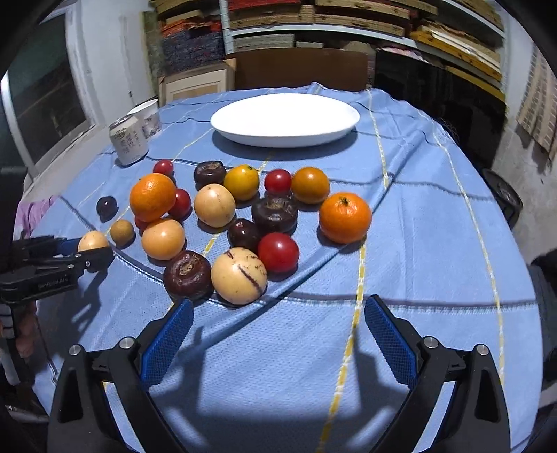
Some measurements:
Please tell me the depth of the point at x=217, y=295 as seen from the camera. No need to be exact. About 16 cm.
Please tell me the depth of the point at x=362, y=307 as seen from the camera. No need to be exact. About 14 cm.
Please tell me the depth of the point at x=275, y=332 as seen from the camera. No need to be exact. About 14 cm.
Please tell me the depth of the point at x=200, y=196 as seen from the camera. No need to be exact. About 19 cm.
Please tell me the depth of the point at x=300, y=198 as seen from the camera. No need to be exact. About 21 cm.
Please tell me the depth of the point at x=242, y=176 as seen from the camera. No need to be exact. About 20 cm.
